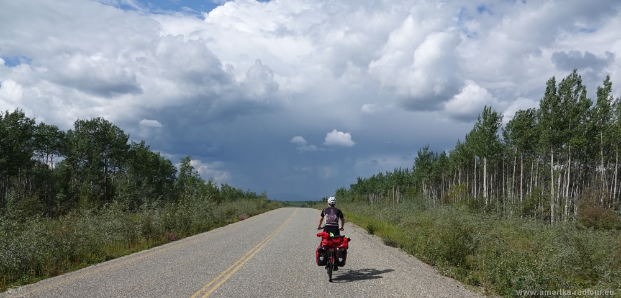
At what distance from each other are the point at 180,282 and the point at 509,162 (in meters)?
63.3

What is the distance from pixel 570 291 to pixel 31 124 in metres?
54.5

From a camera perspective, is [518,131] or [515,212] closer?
[515,212]

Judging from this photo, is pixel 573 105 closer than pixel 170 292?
No

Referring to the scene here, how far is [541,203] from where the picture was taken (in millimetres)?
40906

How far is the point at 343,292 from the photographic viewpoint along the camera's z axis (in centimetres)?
745

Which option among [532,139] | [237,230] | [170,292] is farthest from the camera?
[532,139]

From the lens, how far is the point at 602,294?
6.62m

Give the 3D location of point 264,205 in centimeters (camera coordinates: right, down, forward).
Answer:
(-993, 1219, 7488)

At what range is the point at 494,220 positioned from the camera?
19.9 meters

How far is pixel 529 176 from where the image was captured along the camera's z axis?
61.9 metres

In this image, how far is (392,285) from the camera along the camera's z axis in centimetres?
812

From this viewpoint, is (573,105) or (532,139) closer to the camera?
(573,105)

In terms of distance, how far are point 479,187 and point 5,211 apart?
6420 centimetres

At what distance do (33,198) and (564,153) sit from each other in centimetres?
5437

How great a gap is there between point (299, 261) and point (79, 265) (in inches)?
271

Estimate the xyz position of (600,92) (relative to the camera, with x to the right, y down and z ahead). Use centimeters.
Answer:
(3093, -600, 3725)

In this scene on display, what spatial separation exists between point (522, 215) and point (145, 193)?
64.0m

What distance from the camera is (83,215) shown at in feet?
48.9

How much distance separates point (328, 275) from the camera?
8781 millimetres

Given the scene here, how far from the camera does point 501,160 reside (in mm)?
63469

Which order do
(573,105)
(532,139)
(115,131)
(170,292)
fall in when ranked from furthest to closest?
(115,131)
(532,139)
(573,105)
(170,292)

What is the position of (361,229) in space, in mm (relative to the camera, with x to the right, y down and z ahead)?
(3808, 6051, 26250)
